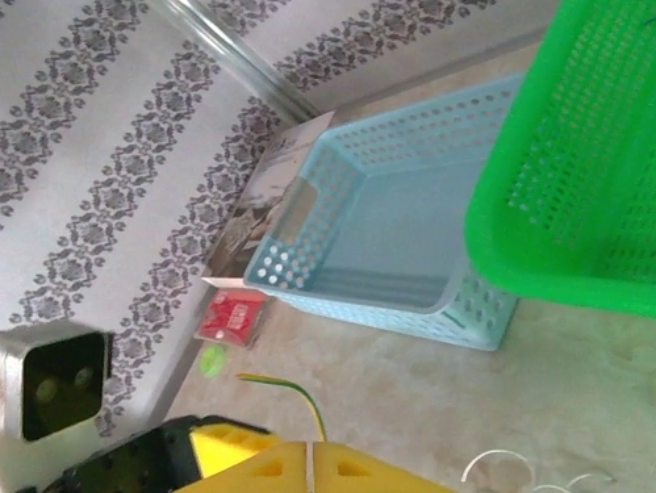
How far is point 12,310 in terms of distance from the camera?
66.0 centimetres

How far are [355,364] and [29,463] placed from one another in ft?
1.069

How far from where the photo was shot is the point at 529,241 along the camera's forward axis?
0.346m

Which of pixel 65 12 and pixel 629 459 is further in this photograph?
pixel 65 12

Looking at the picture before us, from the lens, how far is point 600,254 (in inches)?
14.30

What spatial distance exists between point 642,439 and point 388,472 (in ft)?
0.918

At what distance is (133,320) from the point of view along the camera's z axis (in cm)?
75.5

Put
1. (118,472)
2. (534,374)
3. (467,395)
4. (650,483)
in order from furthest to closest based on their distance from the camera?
(467,395) → (534,374) → (650,483) → (118,472)

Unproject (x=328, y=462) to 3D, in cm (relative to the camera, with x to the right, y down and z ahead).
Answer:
(0.0, 3.4, 8.0)

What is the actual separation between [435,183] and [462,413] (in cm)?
25.2

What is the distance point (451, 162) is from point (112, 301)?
0.511 metres

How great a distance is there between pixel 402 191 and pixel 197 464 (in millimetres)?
405

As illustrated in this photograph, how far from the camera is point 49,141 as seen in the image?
27.24 inches

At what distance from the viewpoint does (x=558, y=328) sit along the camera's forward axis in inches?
14.26

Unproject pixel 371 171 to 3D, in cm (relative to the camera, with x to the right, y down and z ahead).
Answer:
(5.2, -9.0, 63.5)

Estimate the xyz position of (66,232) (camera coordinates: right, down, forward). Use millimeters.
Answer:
(-364, -20, 702)

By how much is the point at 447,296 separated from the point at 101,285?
0.564 m

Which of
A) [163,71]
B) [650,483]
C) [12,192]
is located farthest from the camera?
[163,71]

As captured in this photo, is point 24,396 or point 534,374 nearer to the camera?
point 24,396

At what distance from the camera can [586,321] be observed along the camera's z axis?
0.351m

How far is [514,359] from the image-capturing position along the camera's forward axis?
0.373 m

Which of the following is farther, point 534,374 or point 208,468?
point 534,374

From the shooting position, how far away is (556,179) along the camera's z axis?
0.362 m
